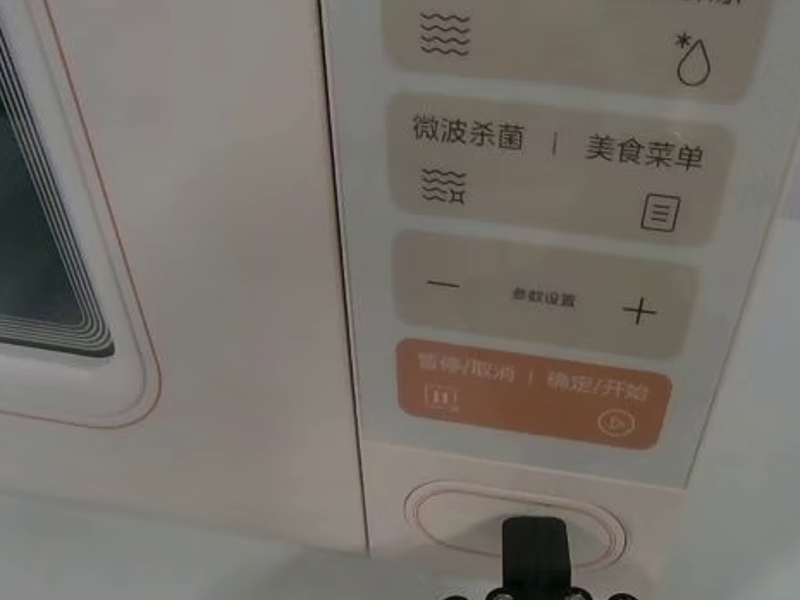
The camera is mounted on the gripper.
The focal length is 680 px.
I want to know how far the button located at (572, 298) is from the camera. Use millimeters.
Roughly 131 millimeters.
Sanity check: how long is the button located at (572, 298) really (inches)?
Probably 2.3 inches.
